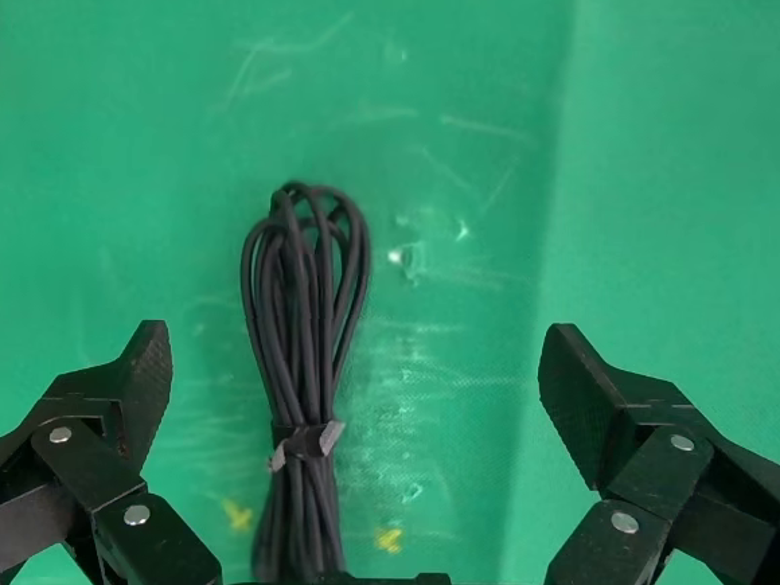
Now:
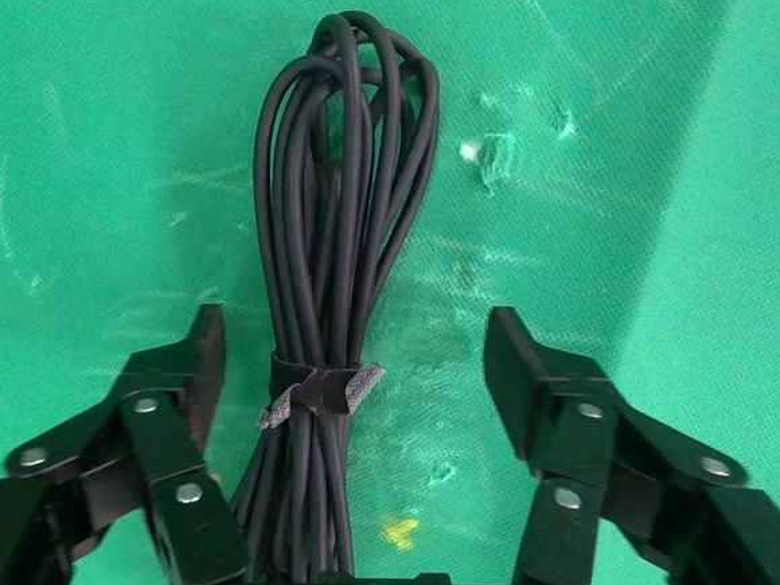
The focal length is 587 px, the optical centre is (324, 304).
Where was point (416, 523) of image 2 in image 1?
[399, 532]
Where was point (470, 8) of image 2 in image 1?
[379, 161]
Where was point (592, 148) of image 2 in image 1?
[482, 244]
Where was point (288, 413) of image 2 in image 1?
[284, 460]
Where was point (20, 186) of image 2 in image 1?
[89, 319]
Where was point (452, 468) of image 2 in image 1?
[419, 487]
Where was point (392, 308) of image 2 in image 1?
[356, 375]
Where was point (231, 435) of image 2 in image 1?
[256, 479]
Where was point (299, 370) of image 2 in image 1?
[287, 430]
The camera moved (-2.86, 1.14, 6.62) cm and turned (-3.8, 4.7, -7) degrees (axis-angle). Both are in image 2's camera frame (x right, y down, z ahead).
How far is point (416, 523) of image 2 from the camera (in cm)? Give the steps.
Same point in image 1: (399, 532)
Lens distortion: small
Without the rotation = (399, 532) rotated by (3.8, -4.7, 7) degrees = (324, 492)
Disparity in x = 324 − 416 = -92 px
Pixels from centre = 324 − 324 = 0 px
Depth = (focal length × move right − pixels from centre × move ahead) ÷ disparity = (587 × (-2.86) − 0 × 6.62) ÷ (-92) = (-1678.82 − 0) ÷ (-92) = -1678.82 ÷ (-92) = 18.2 cm
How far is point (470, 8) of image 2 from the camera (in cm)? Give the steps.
Same point in image 1: (379, 161)
Lens distortion: small
Without the rotation = (379, 161) rotated by (3.8, -4.7, 7) degrees = (351, 125)
Disparity in x = 351 − 470 = -119 px
Pixels from centre = 351 − 324 = 27 px
Depth = (focal length × move right − pixels from centre × move ahead) ÷ disparity = (587 × (-2.86) − 27 × 6.62) ÷ (-119) = (-1678.82 − 178.74) ÷ (-119) = -1857.56 ÷ (-119) = 15.6 cm
